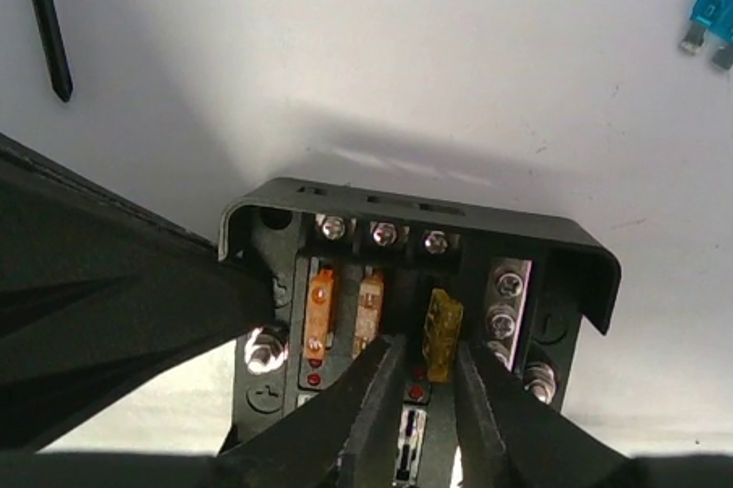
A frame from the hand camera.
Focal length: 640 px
The yellow fuse @ (444,317) — depth?
(A) 6 in (B) 3 in
A

Please say distance from gripper finger tip until the blue fuse @ (732,10). A rough figure will do.
4 in

